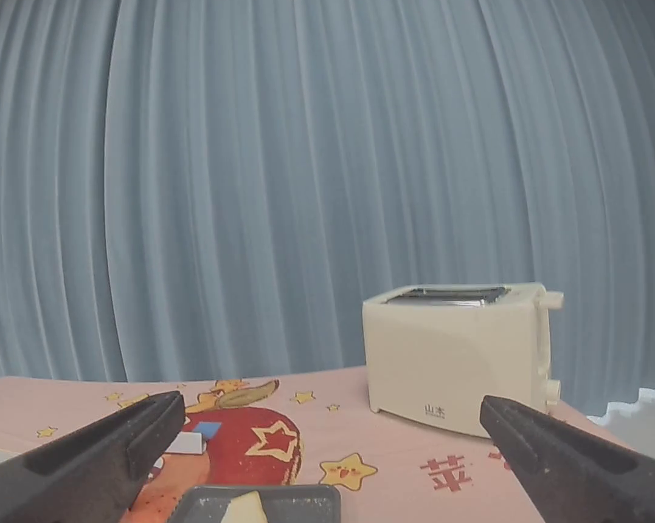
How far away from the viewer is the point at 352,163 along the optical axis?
1058 mm

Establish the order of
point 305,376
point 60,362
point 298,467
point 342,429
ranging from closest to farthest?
point 298,467
point 342,429
point 305,376
point 60,362

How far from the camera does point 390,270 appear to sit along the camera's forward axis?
1069mm

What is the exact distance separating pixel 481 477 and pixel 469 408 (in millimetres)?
76

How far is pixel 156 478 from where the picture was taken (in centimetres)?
30.3

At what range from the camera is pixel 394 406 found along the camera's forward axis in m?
0.39

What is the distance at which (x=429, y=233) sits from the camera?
1.08m

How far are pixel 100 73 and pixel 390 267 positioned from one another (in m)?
1.42

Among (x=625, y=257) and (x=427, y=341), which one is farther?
(x=625, y=257)

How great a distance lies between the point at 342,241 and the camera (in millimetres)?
1078

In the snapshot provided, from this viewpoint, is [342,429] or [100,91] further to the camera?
[100,91]

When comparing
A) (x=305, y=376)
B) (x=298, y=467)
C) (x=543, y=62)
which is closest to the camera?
(x=298, y=467)

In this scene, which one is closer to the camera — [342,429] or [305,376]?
[342,429]

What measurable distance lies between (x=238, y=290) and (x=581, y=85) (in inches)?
65.63

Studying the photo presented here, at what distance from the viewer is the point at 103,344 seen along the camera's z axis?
41.91 inches

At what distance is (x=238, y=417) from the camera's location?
448 mm

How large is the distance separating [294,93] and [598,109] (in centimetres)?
132.0

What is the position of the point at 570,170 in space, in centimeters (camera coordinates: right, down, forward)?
(98.1, -35.6, 104.3)

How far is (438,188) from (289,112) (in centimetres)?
59.3

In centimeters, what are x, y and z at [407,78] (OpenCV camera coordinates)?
(29.3, -67.0, 103.1)

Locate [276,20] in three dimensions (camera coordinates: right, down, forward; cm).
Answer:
(-20.5, -93.5, 102.8)

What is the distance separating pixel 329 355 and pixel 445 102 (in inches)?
39.76

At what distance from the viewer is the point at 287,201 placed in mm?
1067
